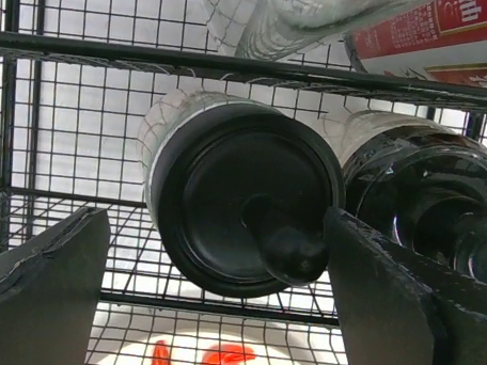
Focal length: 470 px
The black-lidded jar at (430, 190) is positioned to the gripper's right.
